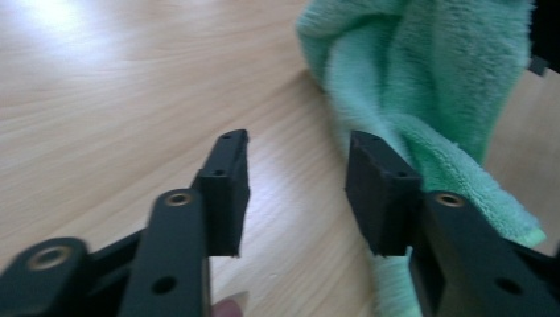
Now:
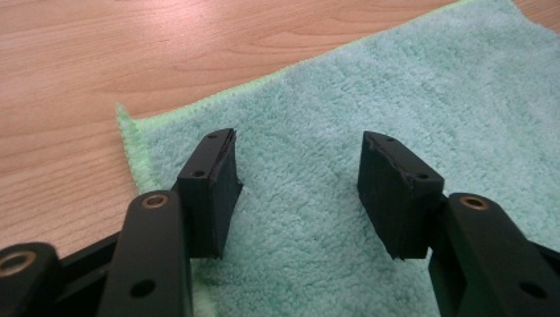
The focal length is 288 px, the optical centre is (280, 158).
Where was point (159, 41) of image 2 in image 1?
[24, 75]
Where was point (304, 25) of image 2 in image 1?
[136, 55]
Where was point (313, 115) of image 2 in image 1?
[135, 106]
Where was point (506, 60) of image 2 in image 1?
[273, 60]
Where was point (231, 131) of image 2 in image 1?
on the gripper
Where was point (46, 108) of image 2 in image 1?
out of view
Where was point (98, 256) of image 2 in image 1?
on the gripper
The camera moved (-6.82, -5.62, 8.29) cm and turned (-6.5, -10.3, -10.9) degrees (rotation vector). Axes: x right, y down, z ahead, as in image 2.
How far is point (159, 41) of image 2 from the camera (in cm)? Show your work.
Match in image 1: (24, 75)
Lens distortion: small
With the camera's turn undone = (24, 75) rotated by (6.5, 10.3, 10.9) degrees = (116, 12)
Parallax in x = 116 - 159 = -43 px
Pixels from centre = 116 - 280 = -164 px
Depth = (focal length · move right - pixels from centre · move ahead) / parallax = (288 · (-6.82) - (-164) · 8.29) / (-43) = (-1964.16 - (-1359.56)) / (-43) = -604.6 / (-43) = 14.1 cm
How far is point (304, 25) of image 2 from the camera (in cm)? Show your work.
Match in image 1: (136, 55)
Lens distortion: small
With the camera's turn undone = (136, 55) rotated by (6.5, 10.3, 10.9) degrees = (214, 4)
Parallax in x = 214 - 304 = -90 px
Pixels from centre = 214 - 280 = -66 px
Depth = (focal length · move right - pixels from centre · move ahead) / parallax = (288 · (-6.82) - (-66) · 8.29) / (-90) = (-1964.16 - (-547.14)) / (-90) = -1417.02 / (-90) = 15.7 cm
